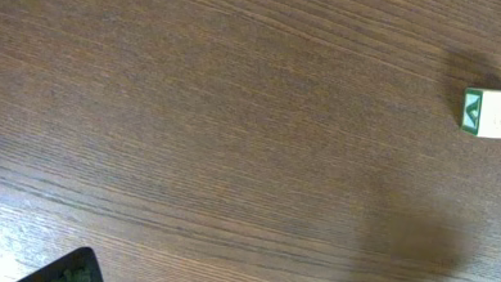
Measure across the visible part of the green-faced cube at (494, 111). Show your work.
Physical size ≈ 3.2 cm
Edges: (492, 139), (496, 90)
Apparent size = √((496 − 492)² + (139 − 90)²) = 49 px
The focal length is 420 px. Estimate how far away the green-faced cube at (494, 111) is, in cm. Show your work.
Distance from the camera = focal length × physical size ÷ apparent size = 420 × 3.2 ÷ 49 = 27.4 cm
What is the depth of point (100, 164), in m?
0.296
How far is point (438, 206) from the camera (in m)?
0.306
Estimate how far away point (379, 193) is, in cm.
30.4
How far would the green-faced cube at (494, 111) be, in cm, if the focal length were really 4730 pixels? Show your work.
Distance from the camera = focal length × physical size ÷ apparent size = 4730 × 3.2 ÷ 49 = 308.9 cm
